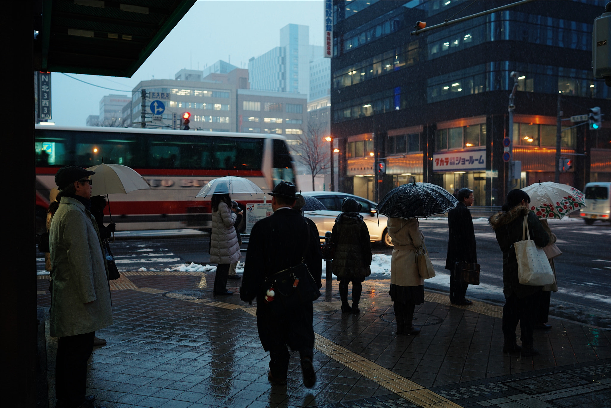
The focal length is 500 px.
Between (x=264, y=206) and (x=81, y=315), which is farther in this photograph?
(x=264, y=206)

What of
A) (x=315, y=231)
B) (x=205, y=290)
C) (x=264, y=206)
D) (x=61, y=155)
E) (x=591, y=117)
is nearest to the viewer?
(x=315, y=231)

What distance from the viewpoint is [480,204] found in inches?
1480

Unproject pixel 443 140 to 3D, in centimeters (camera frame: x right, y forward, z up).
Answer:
(1131, 4078, 524)

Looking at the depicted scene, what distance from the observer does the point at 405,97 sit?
43.9 metres

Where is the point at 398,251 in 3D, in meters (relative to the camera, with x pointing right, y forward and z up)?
(1.18, 6.35, -0.61)

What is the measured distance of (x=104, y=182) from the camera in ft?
20.4

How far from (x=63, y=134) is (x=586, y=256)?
16.4m

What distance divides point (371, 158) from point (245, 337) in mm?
43717

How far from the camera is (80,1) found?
16.9 feet

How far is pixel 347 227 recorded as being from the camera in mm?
7164

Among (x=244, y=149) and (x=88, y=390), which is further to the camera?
(x=244, y=149)

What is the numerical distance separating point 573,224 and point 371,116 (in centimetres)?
2627

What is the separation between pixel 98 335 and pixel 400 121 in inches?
1614

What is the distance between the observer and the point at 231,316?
700cm

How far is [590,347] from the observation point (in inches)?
224

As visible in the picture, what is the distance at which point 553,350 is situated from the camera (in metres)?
5.54

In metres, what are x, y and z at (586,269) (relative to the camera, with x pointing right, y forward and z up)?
(6.47, 11.45, -1.52)

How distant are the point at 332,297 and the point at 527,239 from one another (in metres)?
3.95

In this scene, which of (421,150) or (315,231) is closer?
(315,231)

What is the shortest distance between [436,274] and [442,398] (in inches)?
278

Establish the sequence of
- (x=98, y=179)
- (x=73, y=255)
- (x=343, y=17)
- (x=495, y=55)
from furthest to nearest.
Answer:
1. (x=343, y=17)
2. (x=495, y=55)
3. (x=98, y=179)
4. (x=73, y=255)

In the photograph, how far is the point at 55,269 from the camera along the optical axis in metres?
3.82
